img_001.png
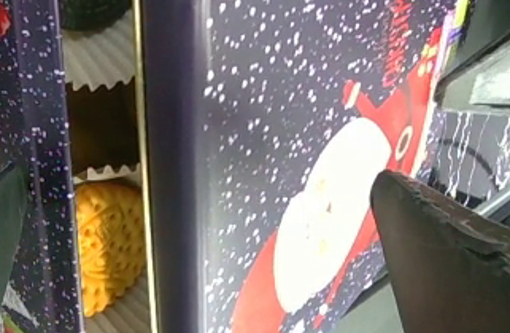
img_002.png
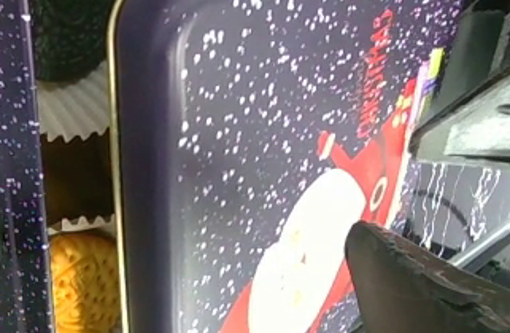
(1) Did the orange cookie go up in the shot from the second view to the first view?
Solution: yes
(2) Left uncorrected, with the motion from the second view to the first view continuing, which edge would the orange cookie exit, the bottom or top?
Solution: top
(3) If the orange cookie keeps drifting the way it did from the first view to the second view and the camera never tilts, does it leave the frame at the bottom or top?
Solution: bottom
